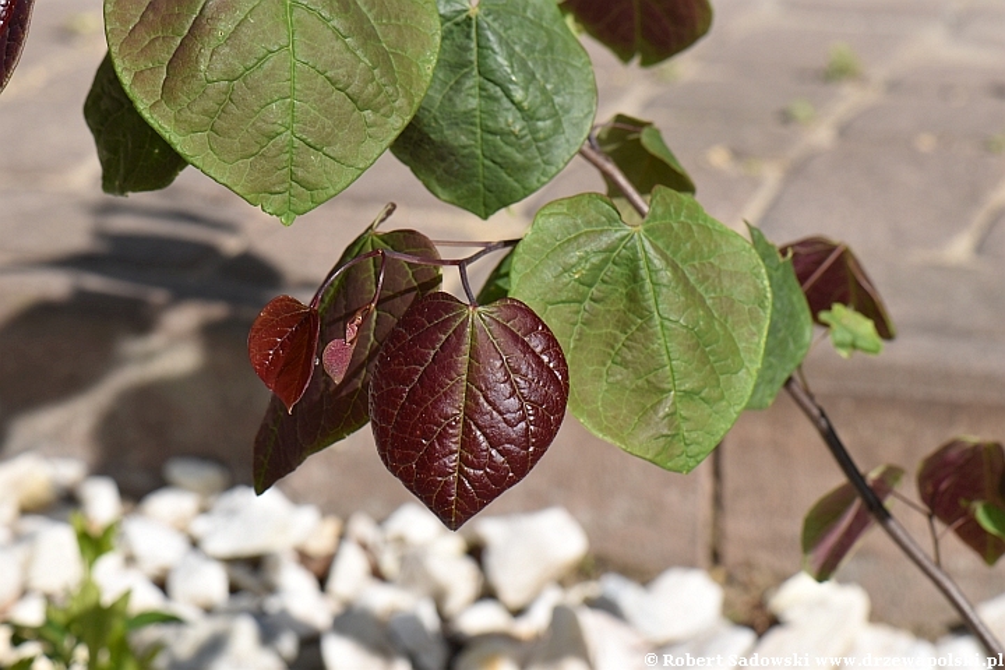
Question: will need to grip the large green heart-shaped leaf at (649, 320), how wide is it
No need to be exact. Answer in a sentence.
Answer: The span of the large green heart-shaped leaf at (649, 320) from edge to edge is 79 mm.

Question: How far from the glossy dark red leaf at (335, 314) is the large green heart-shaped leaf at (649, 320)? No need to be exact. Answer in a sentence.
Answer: The Euclidean distance from the large green heart-shaped leaf at (649, 320) to the glossy dark red leaf at (335, 314) measures 89 mm.

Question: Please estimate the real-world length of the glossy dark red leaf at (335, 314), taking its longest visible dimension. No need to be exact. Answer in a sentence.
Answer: The length of the glossy dark red leaf at (335, 314) is about 84 mm.

